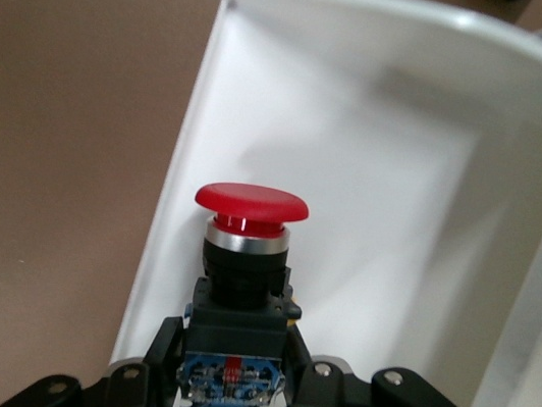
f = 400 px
The red-capped button is how far from the camera? Reply in plain English. -> Looking through the camera, the red-capped button is about 0.130 m away.
